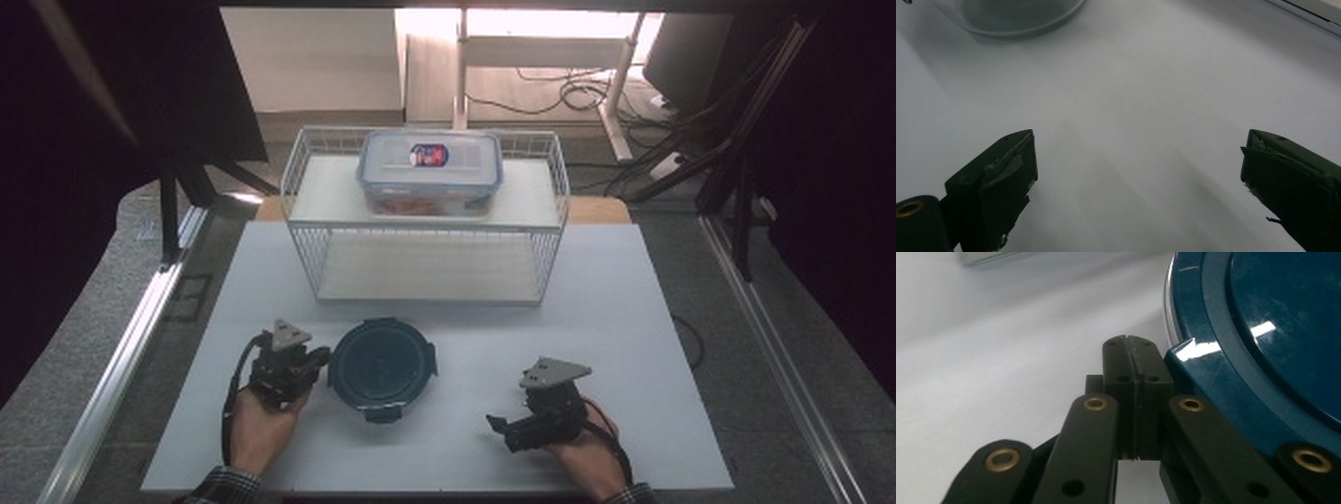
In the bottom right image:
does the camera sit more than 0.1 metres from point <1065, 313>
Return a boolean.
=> True
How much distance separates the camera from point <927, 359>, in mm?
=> It's about 149 millimetres away.
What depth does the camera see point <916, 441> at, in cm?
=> It's roughly 13.1 centimetres from the lens.
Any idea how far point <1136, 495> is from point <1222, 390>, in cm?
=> Approximately 6.5 centimetres.
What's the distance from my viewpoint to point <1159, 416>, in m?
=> Roughly 0.083 metres.
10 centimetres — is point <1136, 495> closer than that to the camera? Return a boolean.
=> False
